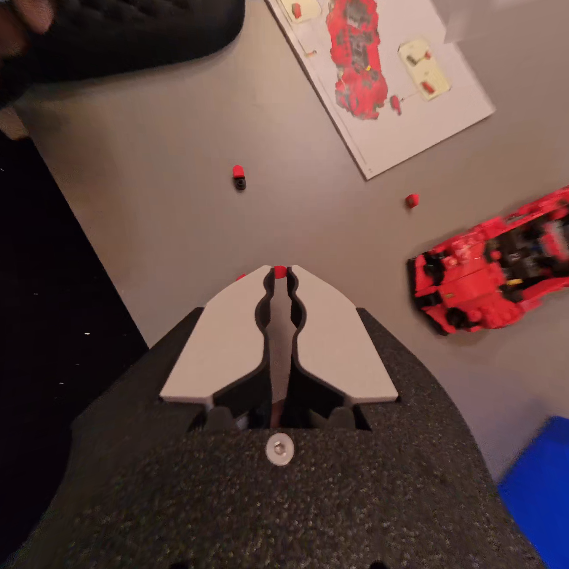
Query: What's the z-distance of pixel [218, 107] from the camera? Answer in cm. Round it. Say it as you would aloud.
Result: Eighteen centimetres
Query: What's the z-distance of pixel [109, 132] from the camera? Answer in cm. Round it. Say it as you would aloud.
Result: Seventeen centimetres
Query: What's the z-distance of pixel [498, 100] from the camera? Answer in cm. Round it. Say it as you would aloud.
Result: Twenty centimetres
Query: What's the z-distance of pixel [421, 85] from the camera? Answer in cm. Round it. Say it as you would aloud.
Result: Nineteen centimetres
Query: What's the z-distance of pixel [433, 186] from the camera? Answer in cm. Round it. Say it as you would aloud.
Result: Nineteen centimetres
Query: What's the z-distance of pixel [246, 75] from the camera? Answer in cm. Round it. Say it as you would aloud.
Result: Eighteen centimetres
